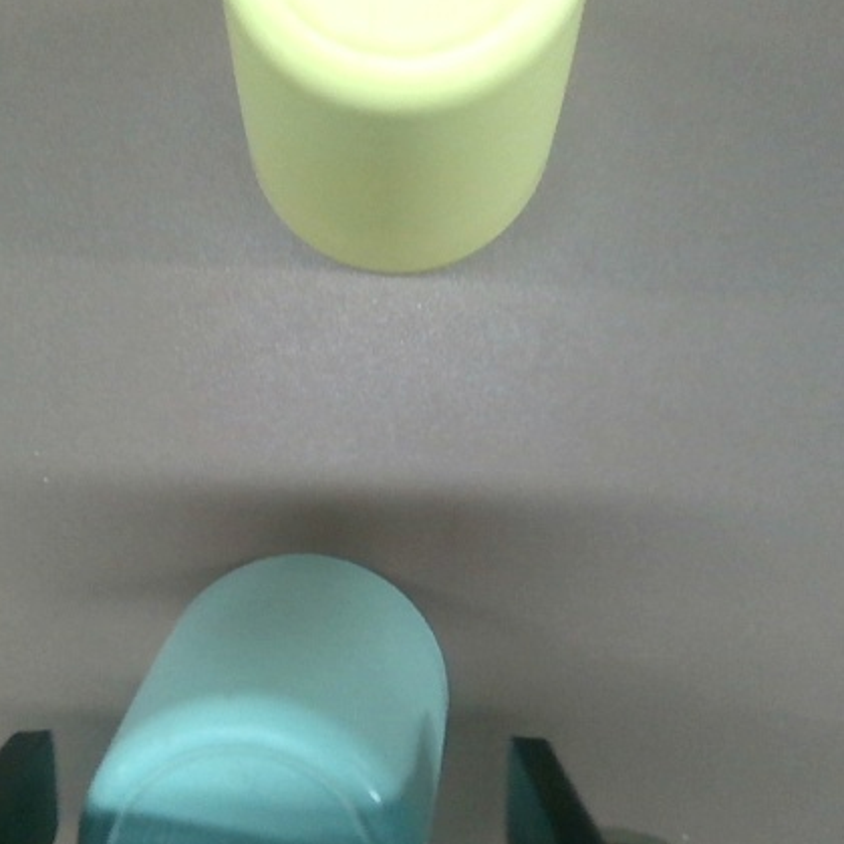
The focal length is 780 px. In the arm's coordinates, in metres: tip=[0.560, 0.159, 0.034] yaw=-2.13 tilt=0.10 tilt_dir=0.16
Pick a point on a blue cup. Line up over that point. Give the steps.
Blue cup: at (262, 794)
Spot straight below the gripper: (290, 758)
Offset right in the image ≈ 0.002 m
Offset up in the image ≈ 0.013 m, after correcting for the viewing angle (in raw pixels, the point is below the landing spot)
Image right, in the arm's axes = (cos(yaw), sin(yaw)) = (cos(-2.13), sin(-2.13)) = (-0.531, -0.848)
Image up, in the arm's axes = (-sin(yaw), cos(yaw)) = (0.848, -0.531)
Move = offset right × image right + offset up × image up = 0.002 × (-0.531, -0.848) + 0.013 × (0.848, -0.531) = (0.010, -0.009) m
Goal = tip + move = (0.560, 0.159) + (0.010, -0.009) = (0.570, 0.150) m
Length of the move = √(0.010² + (-0.009)²) = 0.013 m
Lined up before moving (within 0.02 m)? 0.013 < 0.02, so yes
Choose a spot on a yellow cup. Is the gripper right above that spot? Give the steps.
Yellow cup: at (401, 107)
Spot straight below the gripper: (290, 758)
Offset right in the image ≈ 0.024 m
Offset up in the image ≈ 0.116 m
Image right, in the arm's axes = (cos(yaw), sin(yaw)) = (cos(-2.13), sin(-2.13)) = (-0.531, -0.848)
Image up, in the arm's axes = (-sin(yaw), cos(yaw)) = (0.848, -0.531)
Move = offset right × image right + offset up × image up = 0.024 × (-0.531, -0.848) + 0.116 × (0.848, -0.531) = (0.086, -0.082) m
Goal = tip + move = (0.560, 0.159) + (0.086, -0.082) = (0.646, 0.077) m
Length of the move = √(0.086² + (-0.082)²) = 0.119 m
Lined up (within 0.02 m)? 0.119 ≥ 0.02, so no
